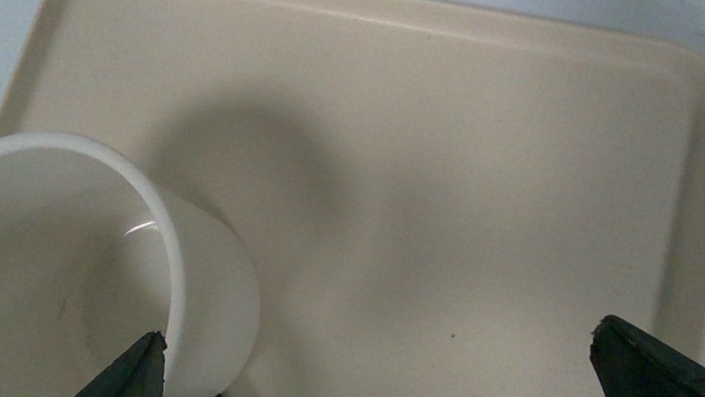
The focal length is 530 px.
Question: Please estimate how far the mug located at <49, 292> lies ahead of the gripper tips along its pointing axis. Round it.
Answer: about 0.10 m

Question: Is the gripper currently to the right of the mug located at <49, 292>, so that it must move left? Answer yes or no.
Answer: yes

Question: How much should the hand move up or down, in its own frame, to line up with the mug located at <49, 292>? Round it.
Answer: down 0.07 m

